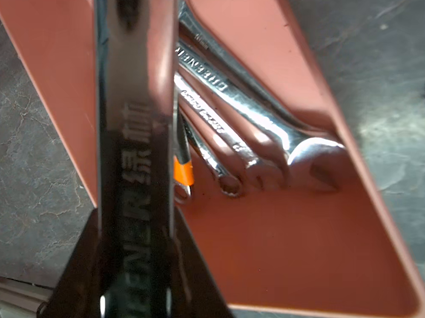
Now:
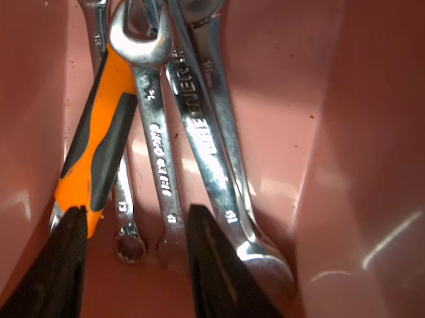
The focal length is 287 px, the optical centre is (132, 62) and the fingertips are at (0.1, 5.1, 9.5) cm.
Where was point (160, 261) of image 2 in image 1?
[256, 186]
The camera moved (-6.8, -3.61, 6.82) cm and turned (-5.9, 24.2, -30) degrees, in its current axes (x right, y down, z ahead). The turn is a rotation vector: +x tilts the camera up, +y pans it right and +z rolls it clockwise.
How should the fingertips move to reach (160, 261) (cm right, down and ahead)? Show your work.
Match in image 1: (256, 186)
Lens distortion: small
Corrected for the turn = (256, 186) rotated by (5.9, -24.2, 30) degrees = (67, 160)
Disparity in y = 160 - 261 = -101 px
Pixels from centre = 160 - 62 = 98 px
Depth = (focal length · move down - pixels from centre · move ahead) / disparity = (287 · (-3.61) - 98 · 6.82) / (-101) = (-1036.07 - 668.36) / (-101) = -1704.43 / (-101) = 16.9 cm
Right of the camera ≈ 1.7 cm
Down from the camera ≈ 11.0 cm
Offset = (right, down, depth) - fingertips = (1.7, 11.0, 16.9) - (0.1, 5.1, 9.5) = (1.6, 5.9, 7.4) cm
Between the fingers? no
